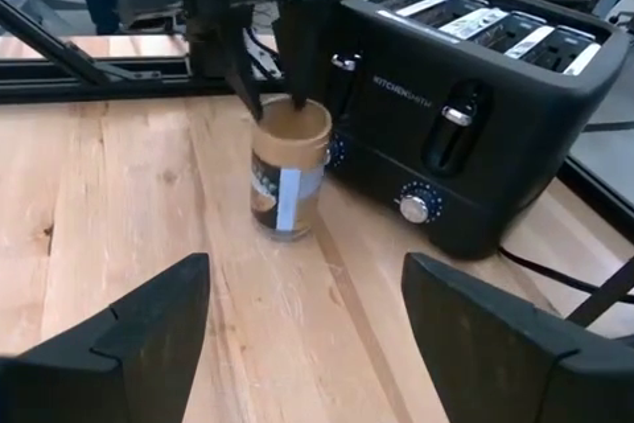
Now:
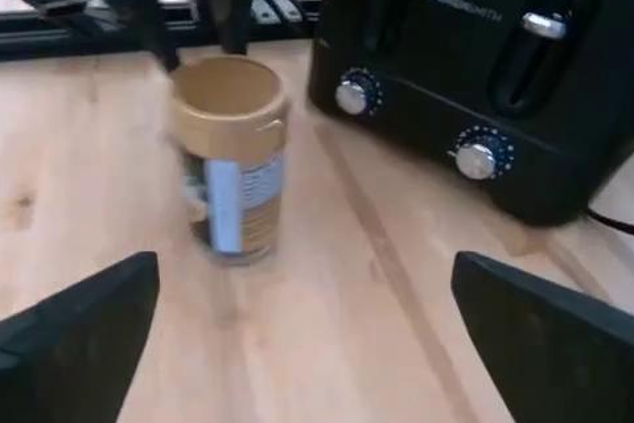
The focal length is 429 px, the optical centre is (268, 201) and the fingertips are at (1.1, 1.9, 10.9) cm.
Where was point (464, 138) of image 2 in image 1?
[405, 190]
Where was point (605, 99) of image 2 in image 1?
[502, 169]
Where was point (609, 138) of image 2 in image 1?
[508, 197]
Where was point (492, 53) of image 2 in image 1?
[424, 129]
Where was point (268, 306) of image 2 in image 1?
[249, 320]
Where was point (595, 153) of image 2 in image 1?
[499, 208]
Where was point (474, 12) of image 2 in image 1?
[412, 99]
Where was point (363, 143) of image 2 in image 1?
[330, 188]
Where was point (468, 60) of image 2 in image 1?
[408, 132]
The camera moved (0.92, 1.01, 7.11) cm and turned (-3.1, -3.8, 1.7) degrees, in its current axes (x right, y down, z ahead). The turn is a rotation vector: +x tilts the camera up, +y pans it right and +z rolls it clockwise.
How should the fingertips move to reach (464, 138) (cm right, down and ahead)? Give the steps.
Match in image 1: (405, 190)
Lens distortion: small
Corrected for the turn = (405, 190) rotated by (3.1, 3.8, -1.7) degrees = (437, 162)
Shift in x = 437 − 464 = -27 px
Pixels from centre = 437 − 268 = 169 px
Depth = (focal length × move right − pixels from centre × move ahead) ÷ shift = (429 × 0.92 − 169 × 7.11) ÷ (-27) = (394.68 − 1201.59) ÷ (-27) = -806.91 ÷ (-27) = 29.9 cm
Right of the camera = (x − centre x) × depth ÷ focal length = (464 − 268) × 29.9 ÷ 429 = 13.7 cm
Down from the camera = (y − centre y) × depth ÷ focal length = (138 − 201) × 29.9 ÷ 429 = -4.4 cm
From the fingertips = (right, down, depth) − fingertips = (13.7, -4.4, 29.9) − (1.1, 1.9, 10.9) = (12.6, -6.3, 19.0) cm
Is that point where the fingertips would close? no
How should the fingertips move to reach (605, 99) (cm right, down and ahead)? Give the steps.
Match in image 1: (502, 169)
Lens distortion: small
Corrected for the turn = (502, 169) rotated by (3.1, 3.8, -1.7) degrees = (540, 136)
Shift in x = 540 − 605 = -65 px
Pixels from centre = 540 − 268 = 272 px
Depth = (focal length × move right − pixels from centre × move ahead) ÷ shift = (429 × 0.92 − 272 × 7.11) ÷ (-65) = (394.68 − 1933.92) ÷ (-65) = -1539.24 ÷ (-65) = 23.7 cm
Right of the camera ≈ 18.9 cm
Down from the camera ≈ -5.7 cm
From the fingertips = (right, down, depth) − fingertips = (18.9, -5.7, 23.7) − (1.1, 1.9, 10.9) = (17.8, -7.6, 12.8) cm
Is that point where the fingertips would close? no
